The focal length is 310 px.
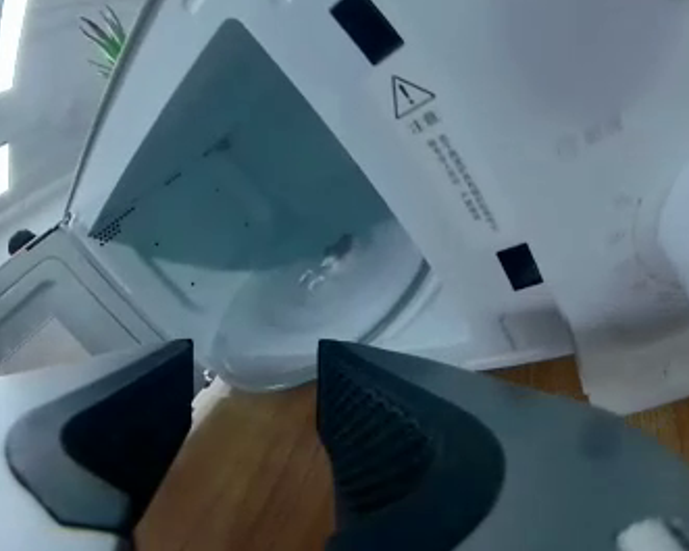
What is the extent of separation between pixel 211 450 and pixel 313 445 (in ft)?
0.373

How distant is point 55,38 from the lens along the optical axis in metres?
1.661

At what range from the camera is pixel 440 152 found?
0.319 ft

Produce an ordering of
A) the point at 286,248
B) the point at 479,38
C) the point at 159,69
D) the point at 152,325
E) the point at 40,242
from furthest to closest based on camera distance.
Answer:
1. the point at 286,248
2. the point at 152,325
3. the point at 40,242
4. the point at 159,69
5. the point at 479,38

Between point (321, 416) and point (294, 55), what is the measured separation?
12.2 centimetres

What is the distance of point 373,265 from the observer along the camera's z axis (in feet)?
0.889

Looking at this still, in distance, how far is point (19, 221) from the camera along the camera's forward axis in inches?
119.56

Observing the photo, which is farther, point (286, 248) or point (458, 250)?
point (286, 248)

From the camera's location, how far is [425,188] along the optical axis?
0.108 meters

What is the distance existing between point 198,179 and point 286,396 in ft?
0.918

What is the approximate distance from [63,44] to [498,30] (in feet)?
13.397

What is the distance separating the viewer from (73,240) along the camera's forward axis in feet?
0.755

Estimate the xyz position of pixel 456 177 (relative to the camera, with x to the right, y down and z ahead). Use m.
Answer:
(0.038, -0.030, 0.102)

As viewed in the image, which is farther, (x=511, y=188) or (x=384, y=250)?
(x=384, y=250)

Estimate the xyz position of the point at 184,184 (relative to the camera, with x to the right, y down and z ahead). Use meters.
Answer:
(-0.196, -0.108, 0.341)

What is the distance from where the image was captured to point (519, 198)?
9.9 centimetres

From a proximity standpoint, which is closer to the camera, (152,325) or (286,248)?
(152,325)

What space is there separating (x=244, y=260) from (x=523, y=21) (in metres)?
0.390

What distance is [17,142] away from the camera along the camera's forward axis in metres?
2.353

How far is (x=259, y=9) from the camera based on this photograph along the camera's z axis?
74 mm

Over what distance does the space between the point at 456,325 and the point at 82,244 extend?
0.317m

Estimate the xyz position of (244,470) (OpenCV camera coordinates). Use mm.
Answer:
(-68, 157, 232)

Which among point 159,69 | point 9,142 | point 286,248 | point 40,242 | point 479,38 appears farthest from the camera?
point 9,142
